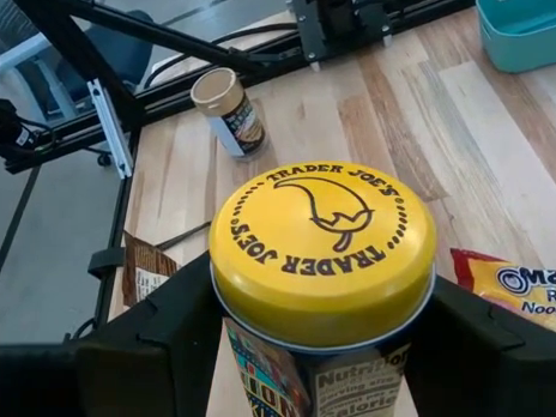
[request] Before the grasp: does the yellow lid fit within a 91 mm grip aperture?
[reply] yes
